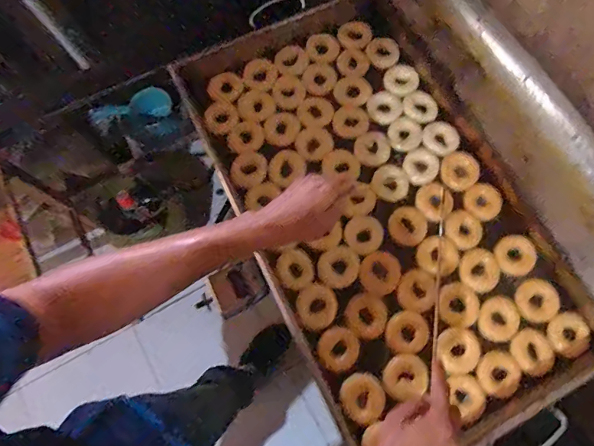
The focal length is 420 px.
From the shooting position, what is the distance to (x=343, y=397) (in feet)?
2.382

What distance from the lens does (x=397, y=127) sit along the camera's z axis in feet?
2.815

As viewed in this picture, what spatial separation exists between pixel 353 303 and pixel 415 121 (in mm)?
400

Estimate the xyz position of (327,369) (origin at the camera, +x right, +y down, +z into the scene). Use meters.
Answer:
(0.056, 0.254, 0.748)

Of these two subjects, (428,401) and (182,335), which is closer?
(428,401)

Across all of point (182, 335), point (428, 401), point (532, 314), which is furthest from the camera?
point (182, 335)

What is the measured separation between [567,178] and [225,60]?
71.1cm

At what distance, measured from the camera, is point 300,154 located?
2.849 feet

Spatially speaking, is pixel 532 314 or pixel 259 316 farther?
pixel 259 316

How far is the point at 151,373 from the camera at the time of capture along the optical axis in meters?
0.920

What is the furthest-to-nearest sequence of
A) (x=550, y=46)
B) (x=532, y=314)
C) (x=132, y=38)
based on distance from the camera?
(x=132, y=38) → (x=532, y=314) → (x=550, y=46)

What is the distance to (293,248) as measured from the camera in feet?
2.639

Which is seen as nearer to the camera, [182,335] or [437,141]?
[437,141]

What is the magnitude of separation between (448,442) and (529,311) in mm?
376

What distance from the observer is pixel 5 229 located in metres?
1.123

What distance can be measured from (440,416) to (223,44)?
78.0 cm

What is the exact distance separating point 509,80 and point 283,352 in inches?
25.86

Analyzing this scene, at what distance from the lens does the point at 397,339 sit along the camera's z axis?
2.449 feet

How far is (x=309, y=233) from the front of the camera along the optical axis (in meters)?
0.808

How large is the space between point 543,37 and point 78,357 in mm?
1035

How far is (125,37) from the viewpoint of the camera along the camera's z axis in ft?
2.674

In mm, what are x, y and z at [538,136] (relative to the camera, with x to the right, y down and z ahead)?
(452, -161, 741)

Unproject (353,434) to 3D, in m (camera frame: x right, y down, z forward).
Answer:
(0.095, 0.342, 0.698)
